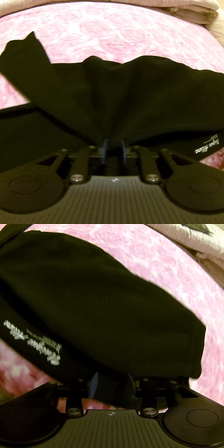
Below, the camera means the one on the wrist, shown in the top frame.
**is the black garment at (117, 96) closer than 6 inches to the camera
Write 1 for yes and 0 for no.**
0

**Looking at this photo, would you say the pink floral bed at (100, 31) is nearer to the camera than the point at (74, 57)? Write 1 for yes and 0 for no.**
0

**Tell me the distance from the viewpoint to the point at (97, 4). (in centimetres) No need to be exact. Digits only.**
45

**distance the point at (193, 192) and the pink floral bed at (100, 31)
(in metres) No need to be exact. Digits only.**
0.43

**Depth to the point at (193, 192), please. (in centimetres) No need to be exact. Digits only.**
4

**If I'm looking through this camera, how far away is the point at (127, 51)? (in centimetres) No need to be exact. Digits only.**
32

